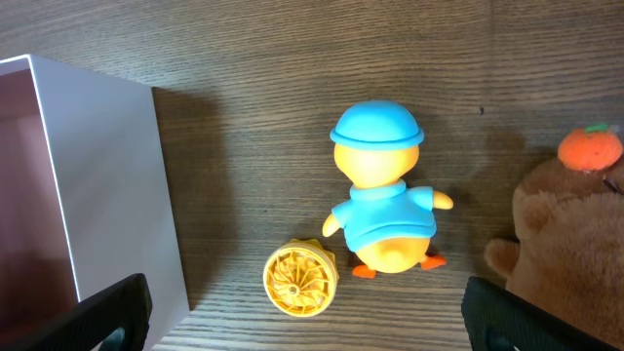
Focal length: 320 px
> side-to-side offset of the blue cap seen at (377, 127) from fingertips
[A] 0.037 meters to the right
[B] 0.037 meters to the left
A
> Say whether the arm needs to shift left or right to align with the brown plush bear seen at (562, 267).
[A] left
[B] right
B
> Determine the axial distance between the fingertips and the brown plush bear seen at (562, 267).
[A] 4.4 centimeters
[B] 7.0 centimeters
A
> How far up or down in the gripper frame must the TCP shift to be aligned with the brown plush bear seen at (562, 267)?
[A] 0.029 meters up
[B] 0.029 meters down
B
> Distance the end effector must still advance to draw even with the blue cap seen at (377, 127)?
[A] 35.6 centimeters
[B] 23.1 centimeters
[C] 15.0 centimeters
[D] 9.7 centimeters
D
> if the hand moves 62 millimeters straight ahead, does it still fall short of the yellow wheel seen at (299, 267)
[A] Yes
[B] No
A
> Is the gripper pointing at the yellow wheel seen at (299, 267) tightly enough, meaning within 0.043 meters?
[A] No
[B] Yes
A
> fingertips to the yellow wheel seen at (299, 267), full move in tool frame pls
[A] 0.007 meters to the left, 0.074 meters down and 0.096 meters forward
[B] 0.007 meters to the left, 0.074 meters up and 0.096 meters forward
A
